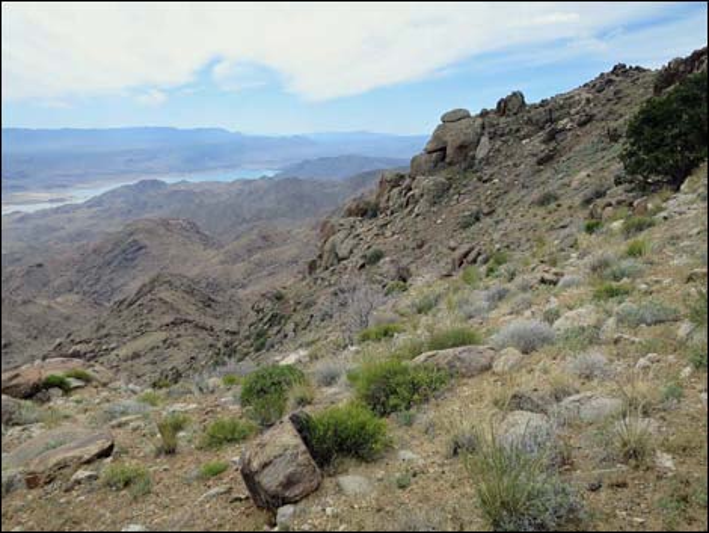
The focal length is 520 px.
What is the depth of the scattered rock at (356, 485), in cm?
448.8
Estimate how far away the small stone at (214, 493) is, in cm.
461.3
